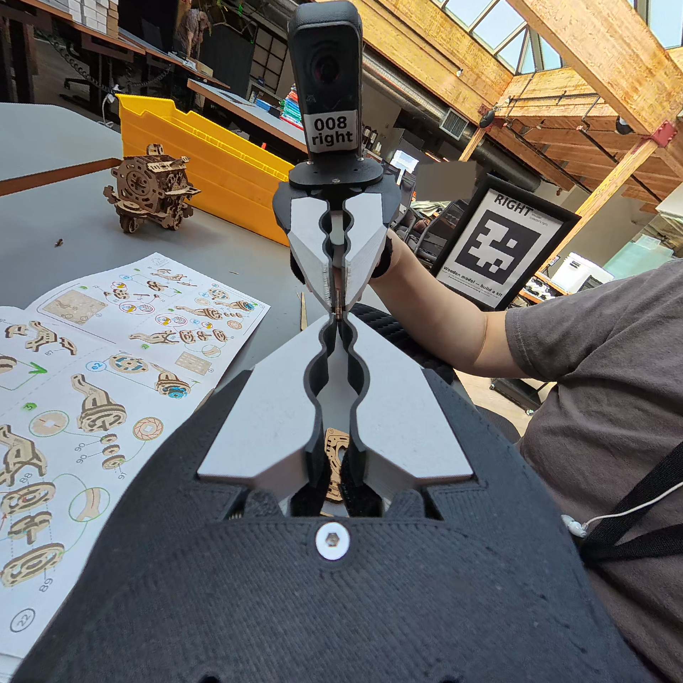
the spot at pixel column 648, row 143 camera range (centimetres): 383.0
depth reading for the spot at pixel column 320, row 324 (centimetres): 12.1
the spot at pixel column 76, row 436 camera depth (centimetres): 15.3
the spot at pixel column 398, row 245 depth (from camera) (centimetres): 31.1
the spot at pixel column 39, row 24 depth estimate (centimetres): 173.4
foreground pick, the spot at pixel column 115, row 385 vs the spot at pixel column 552, row 472: spot at pixel column 115, row 385
line length the spot at pixel column 76, row 436 to the spot at pixel column 552, row 472 (centimetres): 41.8
